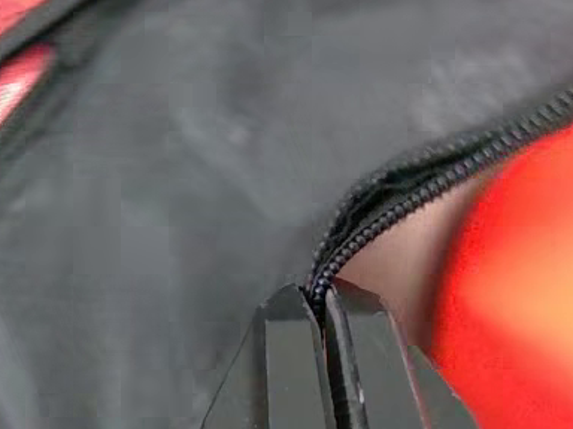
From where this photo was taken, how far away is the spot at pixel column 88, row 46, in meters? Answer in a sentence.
The spot at pixel column 88, row 46 appears at a camera distance of 0.145 meters.
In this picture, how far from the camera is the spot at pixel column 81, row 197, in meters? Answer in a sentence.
In camera coordinates, the spot at pixel column 81, row 197 has a depth of 0.133 meters.
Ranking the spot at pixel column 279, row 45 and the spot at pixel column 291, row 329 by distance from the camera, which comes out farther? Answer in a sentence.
Of the spot at pixel column 279, row 45 and the spot at pixel column 291, row 329, the more remote from the camera is the spot at pixel column 279, row 45.
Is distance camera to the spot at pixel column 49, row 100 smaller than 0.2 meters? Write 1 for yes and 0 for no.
1
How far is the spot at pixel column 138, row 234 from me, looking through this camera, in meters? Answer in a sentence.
Relative to the camera, the spot at pixel column 138, row 234 sits at a depth of 0.126 meters.
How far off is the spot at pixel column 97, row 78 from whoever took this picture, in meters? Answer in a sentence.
The camera is separated from the spot at pixel column 97, row 78 by 0.142 meters.
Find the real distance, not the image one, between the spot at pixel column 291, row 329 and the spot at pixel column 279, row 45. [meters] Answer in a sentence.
distance from the spot at pixel column 291, row 329 to the spot at pixel column 279, row 45 is roughly 0.077 meters
